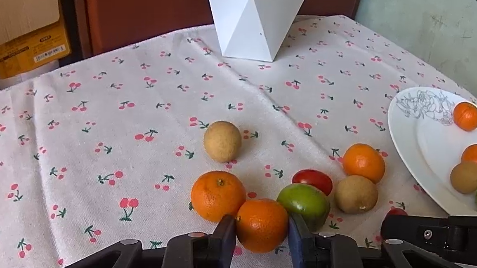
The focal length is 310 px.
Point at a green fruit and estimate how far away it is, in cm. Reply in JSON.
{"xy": [303, 200], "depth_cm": 17.4}
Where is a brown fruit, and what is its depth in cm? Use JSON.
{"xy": [356, 194], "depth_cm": 19.2}
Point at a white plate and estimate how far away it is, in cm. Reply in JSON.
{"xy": [427, 139], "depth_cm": 27.0}
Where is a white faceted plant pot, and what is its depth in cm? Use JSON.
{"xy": [253, 23], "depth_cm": 29.2}
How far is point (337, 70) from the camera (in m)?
0.35
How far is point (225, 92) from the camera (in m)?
0.28
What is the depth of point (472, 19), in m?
0.35
